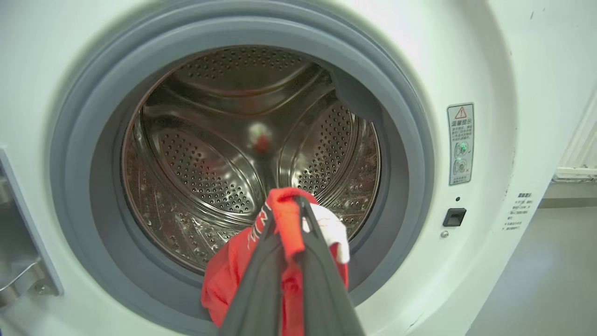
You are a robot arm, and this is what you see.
- More than 180 millimeters between the camera and the spot at pixel (59, 101)? (Y/N)
- N.
- Is the spot at pixel (444, 20) further away from the camera than the spot at pixel (488, 202)? (Y/N)
- N.
- Estimate how far the spot at pixel (398, 12) lies from the spot at pixel (526, 82) in the physical scene. A rough figure will do.
- About 111 millimeters.
- Which sits closer to the camera, the spot at pixel (510, 244) or the spot at pixel (526, 82), in this frame?
- The spot at pixel (526, 82).
- distance camera the spot at pixel (450, 276)
A rough figure will do.
- About 237 millimeters.
- How far is the spot at pixel (59, 101) away from the spot at pixel (488, 202)? A rough figure will do.
- About 317 millimeters.
- How much distance separates the camera from the spot at pixel (398, 12)? A rough figure will do.
- About 128 millimeters.
